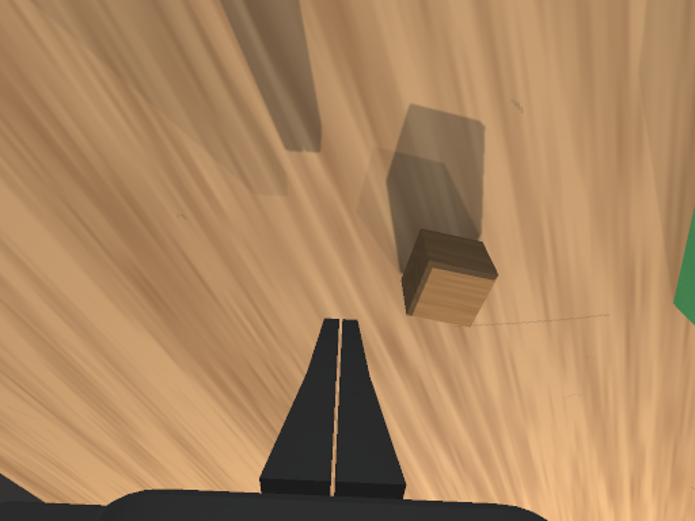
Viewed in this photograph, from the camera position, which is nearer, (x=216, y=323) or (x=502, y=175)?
(x=502, y=175)

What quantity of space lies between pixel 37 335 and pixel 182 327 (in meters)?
0.06

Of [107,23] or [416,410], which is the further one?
[416,410]

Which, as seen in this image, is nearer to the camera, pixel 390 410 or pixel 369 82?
pixel 369 82

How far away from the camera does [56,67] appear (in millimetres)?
108

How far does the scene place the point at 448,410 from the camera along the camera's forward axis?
0.18m

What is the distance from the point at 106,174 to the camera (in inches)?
4.91

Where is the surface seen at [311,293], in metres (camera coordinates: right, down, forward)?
(-0.013, 0.012, 0.149)

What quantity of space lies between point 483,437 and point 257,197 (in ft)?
0.51

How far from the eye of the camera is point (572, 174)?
4.81 inches

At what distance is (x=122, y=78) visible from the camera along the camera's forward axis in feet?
0.36

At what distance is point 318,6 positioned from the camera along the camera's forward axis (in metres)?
0.10

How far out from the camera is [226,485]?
22.4 centimetres

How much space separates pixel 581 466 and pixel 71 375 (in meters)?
0.24

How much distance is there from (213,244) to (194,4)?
69mm

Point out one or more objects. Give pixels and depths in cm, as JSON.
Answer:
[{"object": "cube", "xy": [447, 278], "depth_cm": 11.8}]

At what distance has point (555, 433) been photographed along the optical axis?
193mm

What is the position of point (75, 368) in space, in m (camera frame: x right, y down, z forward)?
(-0.114, 0.045, 0.174)
